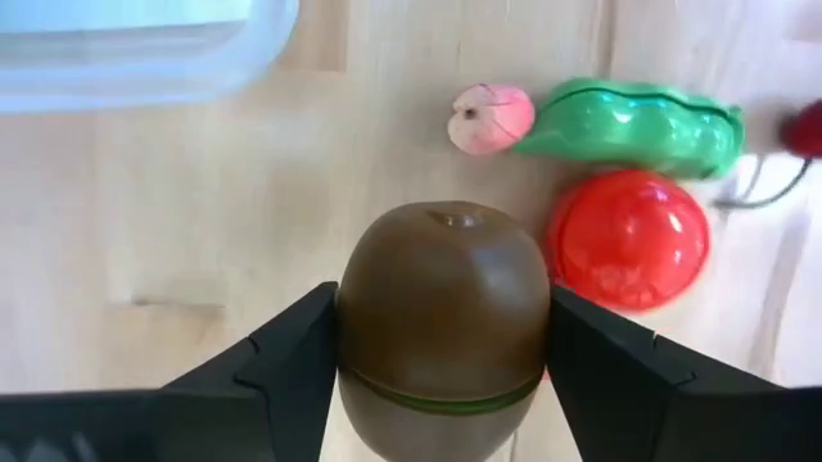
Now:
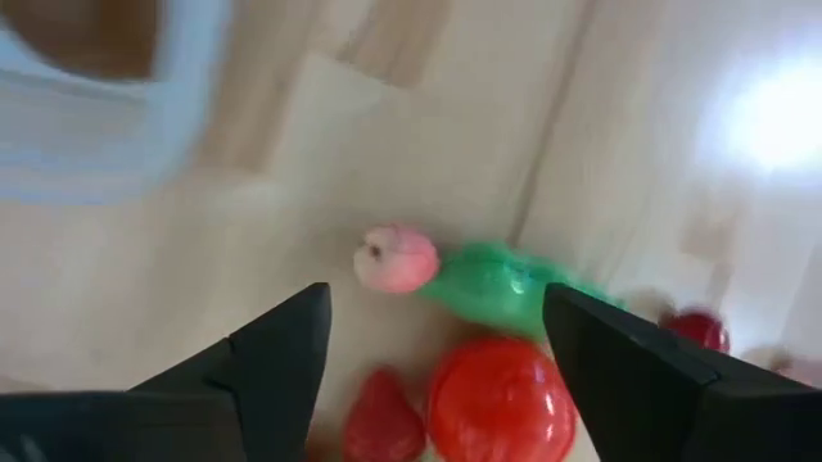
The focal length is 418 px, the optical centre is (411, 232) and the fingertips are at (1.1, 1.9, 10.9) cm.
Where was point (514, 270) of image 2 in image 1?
[613, 99]
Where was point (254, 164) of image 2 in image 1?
[332, 64]
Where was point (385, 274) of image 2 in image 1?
[484, 132]
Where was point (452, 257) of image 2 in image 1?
[546, 100]
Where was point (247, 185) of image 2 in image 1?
[329, 84]
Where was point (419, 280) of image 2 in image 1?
[519, 128]
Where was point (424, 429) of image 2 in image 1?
[555, 276]
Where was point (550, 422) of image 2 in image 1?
[679, 242]
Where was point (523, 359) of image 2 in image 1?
[638, 186]
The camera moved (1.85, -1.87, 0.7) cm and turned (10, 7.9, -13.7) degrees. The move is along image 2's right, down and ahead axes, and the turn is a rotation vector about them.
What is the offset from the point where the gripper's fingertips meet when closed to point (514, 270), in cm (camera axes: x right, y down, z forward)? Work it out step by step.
In image 1: (613, 99)
Lens distortion: small
With the camera's turn undone = (613, 99) rotated by (-10, -7.9, 13.7) degrees = (557, 221)
Shift in y = 221 - 270 = -49 px
Pixels from centre = 221 - 232 = -11 px
Depth = (focal length * move down - pixels from centre * move ahead) / shift = (418 * (-1.87) - (-11) * 0.7) / (-49) = (-781.66 - (-7.7)) / (-49) = -773.96 / (-49) = 15.8 cm
Right of the camera = (x - centre x) * depth / focal length = (514 - 411) * 15.8 / 418 = 3.9 cm
Down from the camera = (y - centre y) * depth / focal length = (270 - 232) * 15.8 / 418 = 1.4 cm
From the fingertips = (right, down, depth) - fingertips = (3.9, 1.4, 15.8) - (1.1, 1.9, 10.9) = (2.8, -0.5, 4.9) cm
Would the fingertips close on that exact spot? no
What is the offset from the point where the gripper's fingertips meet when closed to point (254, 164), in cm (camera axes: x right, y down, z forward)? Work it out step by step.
In image 1: (332, 64)
Lens distortion: small
With the camera's turn undone = (332, 64) rotated by (-10, -7.9, 13.7) degrees = (310, 120)
Shift in x = 310 - 254 = 56 px
Pixels from centre = 310 - 411 = -101 px
Depth = (focal length * move right - pixels from centre * move ahead) / shift = (418 * 1.85 - (-101) * 0.7) / 56 = (773.3 - (-70.7)) / 56 = 844 / 56 = 15.1 cm
Right of the camera = (x - centre x) * depth / focal length = (254 - 411) * 15.1 / 418 = -5.7 cm
Down from the camera = (y - centre y) * depth / focal length = (164 - 232) * 15.1 / 418 = -2.5 cm
From the fingertips = (right, down, depth) - fingertips = (-5.7, -2.5, 15.1) - (1.1, 1.9, 10.9) = (-6.8, -4.4, 4.2) cm
Would the fingertips close on that exact spot? no
